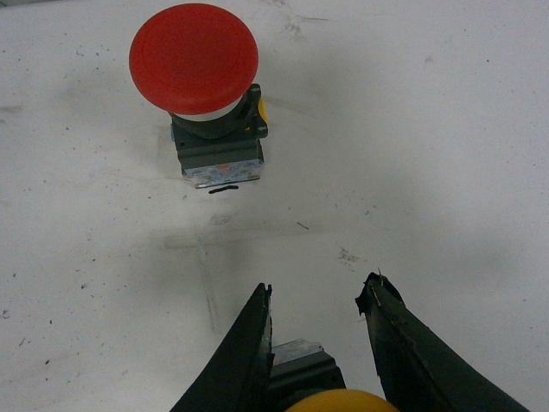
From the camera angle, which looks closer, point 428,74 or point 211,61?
point 211,61

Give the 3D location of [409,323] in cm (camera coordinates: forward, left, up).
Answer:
(7.9, -3.1, -2.7)

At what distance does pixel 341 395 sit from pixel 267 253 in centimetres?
9.5

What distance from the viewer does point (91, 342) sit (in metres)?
0.15

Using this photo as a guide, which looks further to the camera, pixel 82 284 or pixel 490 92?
pixel 490 92

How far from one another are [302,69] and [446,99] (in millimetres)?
81

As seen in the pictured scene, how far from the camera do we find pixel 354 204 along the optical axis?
0.560 ft

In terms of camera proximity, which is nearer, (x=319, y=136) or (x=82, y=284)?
(x=82, y=284)

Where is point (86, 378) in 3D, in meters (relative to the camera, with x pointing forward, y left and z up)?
(0.147, 0.081, -0.075)

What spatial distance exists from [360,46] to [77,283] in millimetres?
194

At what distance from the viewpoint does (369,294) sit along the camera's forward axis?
9.5 cm

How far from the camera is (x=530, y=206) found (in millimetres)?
173

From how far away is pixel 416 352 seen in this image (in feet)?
0.23

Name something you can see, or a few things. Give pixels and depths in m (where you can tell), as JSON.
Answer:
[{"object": "red-capped switch", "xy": [194, 59], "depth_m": 0.104}, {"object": "yellow button", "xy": [341, 402]}]

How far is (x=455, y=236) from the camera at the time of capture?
168 millimetres

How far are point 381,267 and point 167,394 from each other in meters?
0.11

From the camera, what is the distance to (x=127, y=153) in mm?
176

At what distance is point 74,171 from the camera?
0.17 metres
